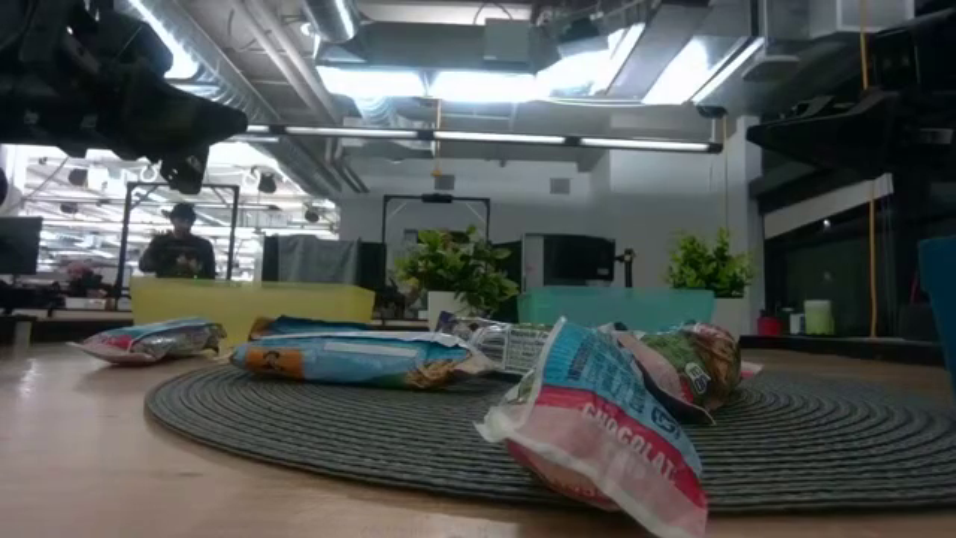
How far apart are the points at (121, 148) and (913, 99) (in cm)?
60.0
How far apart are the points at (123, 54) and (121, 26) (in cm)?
2.1
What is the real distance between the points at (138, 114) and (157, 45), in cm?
9.4
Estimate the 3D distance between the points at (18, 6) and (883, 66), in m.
0.667
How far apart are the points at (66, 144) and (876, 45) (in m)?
0.637
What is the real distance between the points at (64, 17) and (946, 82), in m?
0.592
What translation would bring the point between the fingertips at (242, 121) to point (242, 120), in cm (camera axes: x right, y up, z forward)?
0.2, 0.0, -0.4
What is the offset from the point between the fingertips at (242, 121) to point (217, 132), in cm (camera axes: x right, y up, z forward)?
-1.9, -0.9, -0.2
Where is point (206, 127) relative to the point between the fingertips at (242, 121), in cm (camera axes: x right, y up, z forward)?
-2.2, -0.8, -1.3
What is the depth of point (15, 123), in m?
0.362
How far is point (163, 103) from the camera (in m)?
0.374
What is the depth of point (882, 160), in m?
0.344
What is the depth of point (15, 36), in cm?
36.7
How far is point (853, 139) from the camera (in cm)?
36.1
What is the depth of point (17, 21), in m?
0.368
